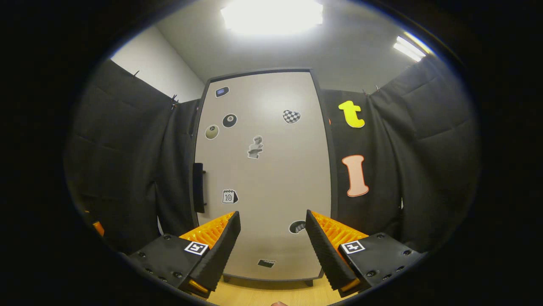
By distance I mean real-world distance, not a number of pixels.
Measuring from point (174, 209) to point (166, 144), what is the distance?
2.006ft

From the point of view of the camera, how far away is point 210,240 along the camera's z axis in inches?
3.17

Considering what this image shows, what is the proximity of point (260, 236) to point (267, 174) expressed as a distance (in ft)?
0.608

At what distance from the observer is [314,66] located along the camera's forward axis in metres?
1.794

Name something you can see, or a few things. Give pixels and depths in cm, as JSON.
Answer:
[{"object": "tall pale cabinet", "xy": [263, 179], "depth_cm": 31.9}]

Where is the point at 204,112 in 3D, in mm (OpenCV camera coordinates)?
(-225, -164, 388)

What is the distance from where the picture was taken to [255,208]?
308 mm

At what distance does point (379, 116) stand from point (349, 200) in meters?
0.736

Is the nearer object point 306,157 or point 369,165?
point 306,157

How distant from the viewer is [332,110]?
35.86 inches

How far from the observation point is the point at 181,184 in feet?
2.692

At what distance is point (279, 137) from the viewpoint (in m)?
0.334

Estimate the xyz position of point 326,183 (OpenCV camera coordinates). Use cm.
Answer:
(12.7, 7.3, 29.5)

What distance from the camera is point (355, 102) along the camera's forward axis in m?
0.882

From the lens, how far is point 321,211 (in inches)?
11.20

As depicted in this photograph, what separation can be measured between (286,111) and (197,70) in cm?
248.3

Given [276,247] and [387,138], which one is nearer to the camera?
[276,247]

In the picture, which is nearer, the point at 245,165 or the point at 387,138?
the point at 245,165
